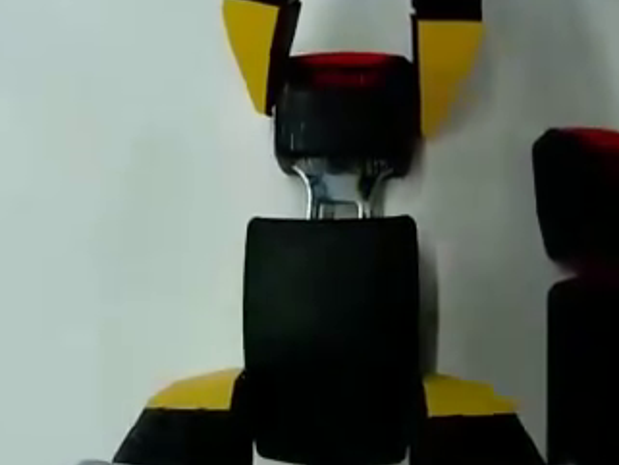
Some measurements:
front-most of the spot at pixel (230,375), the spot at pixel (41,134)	spot at pixel (230,375)
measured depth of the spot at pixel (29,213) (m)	0.170
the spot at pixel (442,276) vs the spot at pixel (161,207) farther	spot at pixel (161,207)
